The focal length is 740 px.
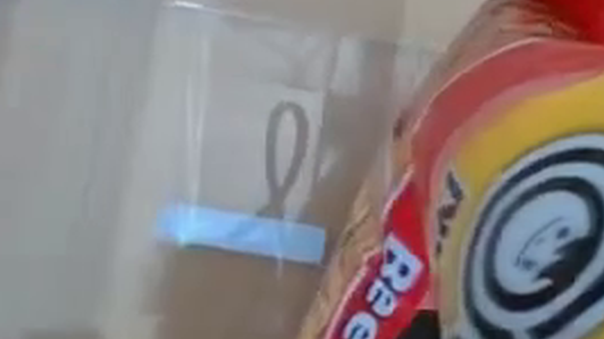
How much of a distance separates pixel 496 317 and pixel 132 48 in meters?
0.136

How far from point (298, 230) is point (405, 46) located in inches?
2.20

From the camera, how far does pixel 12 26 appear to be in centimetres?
18.1

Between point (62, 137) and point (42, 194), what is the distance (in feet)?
0.045

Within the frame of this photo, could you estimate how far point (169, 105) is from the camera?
0.183 metres

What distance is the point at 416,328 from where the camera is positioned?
94 millimetres

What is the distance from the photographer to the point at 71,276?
6.79 inches

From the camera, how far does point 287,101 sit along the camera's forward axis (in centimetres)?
18.7

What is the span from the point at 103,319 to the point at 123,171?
0.112ft

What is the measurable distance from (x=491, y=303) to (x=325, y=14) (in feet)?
0.439

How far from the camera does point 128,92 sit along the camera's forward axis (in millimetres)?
182

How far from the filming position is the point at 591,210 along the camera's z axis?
0.213 feet

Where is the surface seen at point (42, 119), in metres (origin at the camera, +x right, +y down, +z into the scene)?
(-0.059, -0.011, 0.178)

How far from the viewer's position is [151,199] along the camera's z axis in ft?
0.585

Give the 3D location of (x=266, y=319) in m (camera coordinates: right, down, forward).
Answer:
(-0.008, 0.036, 0.176)

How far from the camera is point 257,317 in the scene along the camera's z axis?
0.176m

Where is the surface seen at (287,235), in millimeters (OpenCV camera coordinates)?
(-3, 16, 181)
